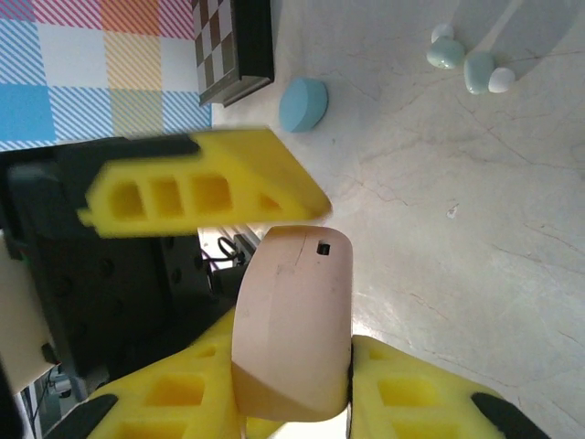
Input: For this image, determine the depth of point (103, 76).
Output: 59.0 centimetres
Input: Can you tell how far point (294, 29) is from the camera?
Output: 36.3 centimetres
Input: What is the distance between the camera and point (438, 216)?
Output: 23.6 centimetres
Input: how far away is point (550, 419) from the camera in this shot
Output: 18.7 centimetres
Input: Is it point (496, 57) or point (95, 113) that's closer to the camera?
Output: Point (496, 57)
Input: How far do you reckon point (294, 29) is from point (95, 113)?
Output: 41.5 centimetres
